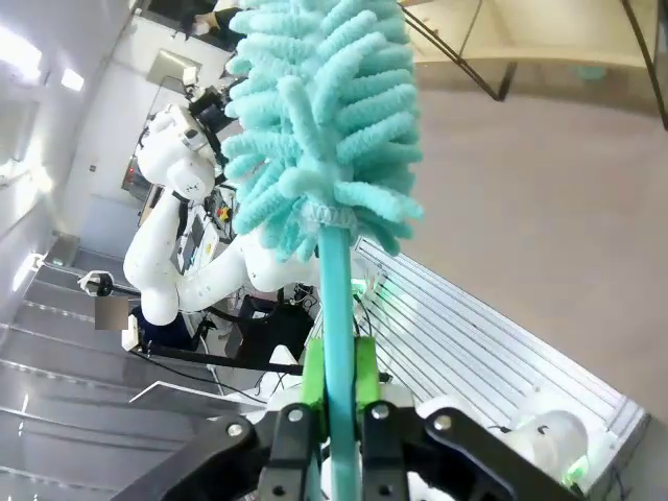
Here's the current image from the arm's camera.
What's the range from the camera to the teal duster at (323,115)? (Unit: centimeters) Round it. The range from the camera to the teal duster at (323,115) is 11 cm.
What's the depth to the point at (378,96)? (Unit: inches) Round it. The point at (378,96) sits 4 in from the camera.
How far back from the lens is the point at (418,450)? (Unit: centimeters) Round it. Relative to the camera, the point at (418,450) sits at a depth of 9 cm.
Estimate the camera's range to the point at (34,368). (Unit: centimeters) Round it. The point at (34,368) appears at a camera distance of 302 cm.
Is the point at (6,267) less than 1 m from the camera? no
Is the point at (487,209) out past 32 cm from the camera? yes
